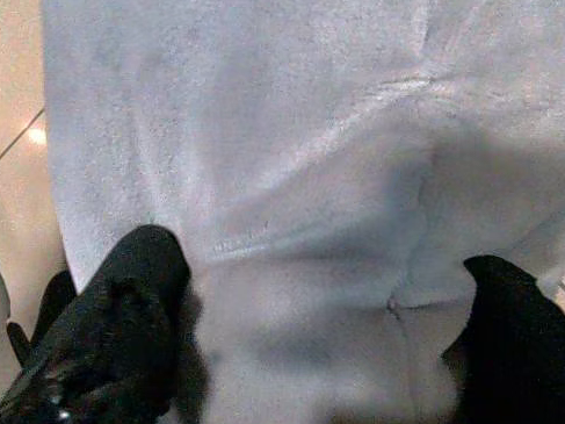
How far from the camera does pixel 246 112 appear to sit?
81mm

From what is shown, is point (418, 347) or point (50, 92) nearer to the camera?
point (418, 347)

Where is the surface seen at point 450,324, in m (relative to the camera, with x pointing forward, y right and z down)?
(0.078, 0.028, 0.019)

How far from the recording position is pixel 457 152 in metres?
0.082

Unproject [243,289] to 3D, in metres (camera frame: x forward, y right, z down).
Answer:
(0.076, -0.006, 0.013)

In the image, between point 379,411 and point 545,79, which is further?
point 545,79

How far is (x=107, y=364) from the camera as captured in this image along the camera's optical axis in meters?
0.061

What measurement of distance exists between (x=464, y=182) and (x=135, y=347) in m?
0.062

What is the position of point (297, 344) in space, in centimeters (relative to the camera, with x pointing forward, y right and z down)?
(7.0, 0.2, 2.0)

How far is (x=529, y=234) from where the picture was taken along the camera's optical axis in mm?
96

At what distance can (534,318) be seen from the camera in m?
0.074

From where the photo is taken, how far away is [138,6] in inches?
3.44

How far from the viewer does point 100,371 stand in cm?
6.0

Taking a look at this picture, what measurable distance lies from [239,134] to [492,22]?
0.155 ft

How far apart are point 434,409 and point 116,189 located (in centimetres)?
7.3

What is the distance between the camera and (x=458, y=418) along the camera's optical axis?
74 millimetres

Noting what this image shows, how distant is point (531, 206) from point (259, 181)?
0.184 ft

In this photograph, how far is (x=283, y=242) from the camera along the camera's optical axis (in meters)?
0.076

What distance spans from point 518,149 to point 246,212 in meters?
0.052
